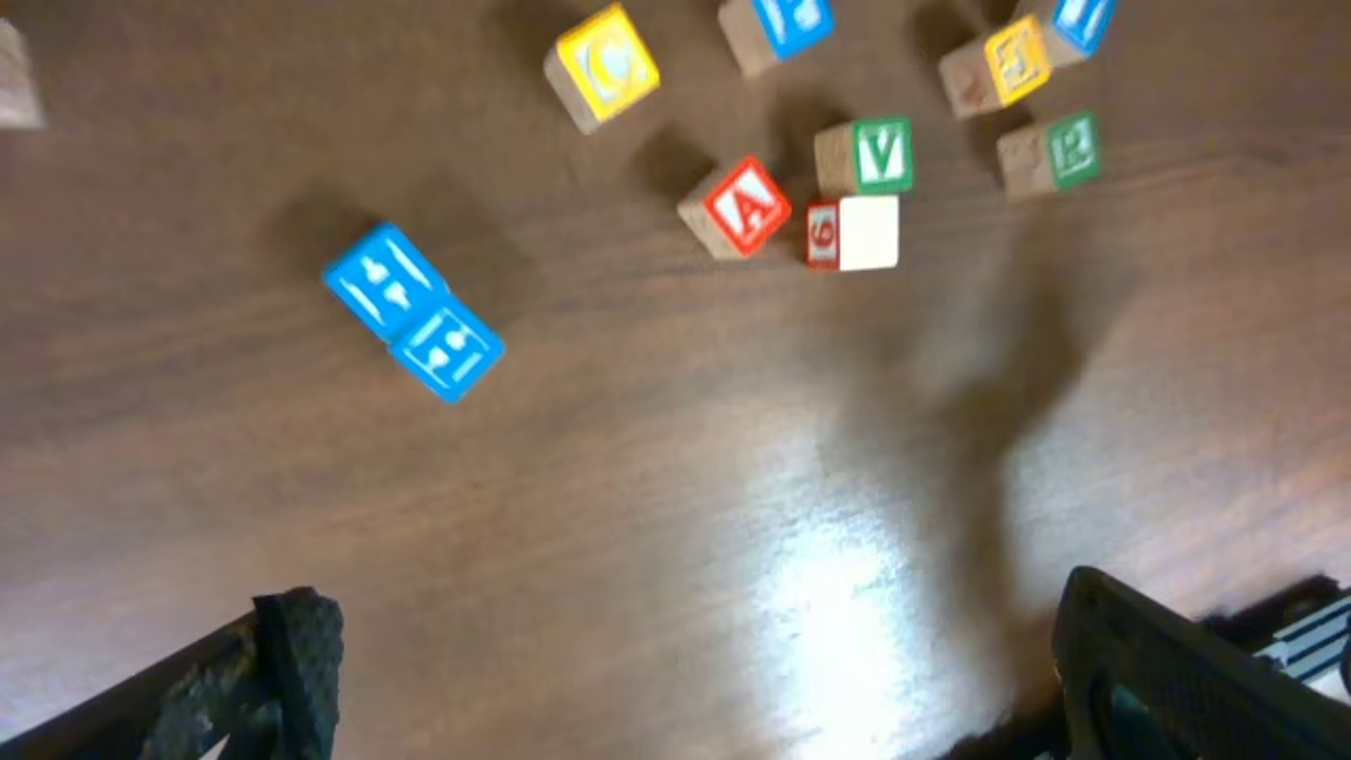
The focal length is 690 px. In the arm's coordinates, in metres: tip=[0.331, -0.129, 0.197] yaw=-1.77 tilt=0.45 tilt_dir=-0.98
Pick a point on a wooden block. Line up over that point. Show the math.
Wooden block: at (1048, 150)
Where the gripper would land: (513, 392)
Gap right in the picture ≈ 0.254 m
Gap up in the picture ≈ 0.115 m
Picture right, in the arm's axes = (cos(yaw), sin(yaw)) = (cos(-1.77), sin(-1.77)) = (-0.198, -0.980)
Picture up, in the arm's axes = (-sin(yaw), cos(yaw)) = (0.980, -0.198)
Move = gap right × picture right + gap up × picture up = 0.254 × (-0.198, -0.980) + 0.115 × (0.980, -0.198) = (0.062, -0.272) m
Target = tip + move = (0.331, -0.129) + (0.062, -0.272) = (0.393, -0.401) m
Distance to move = √(0.062² + (-0.272)²) = 0.279 m
Lined up before the move (within 0.02 m)? 0.279 ≥ 0.02, so no
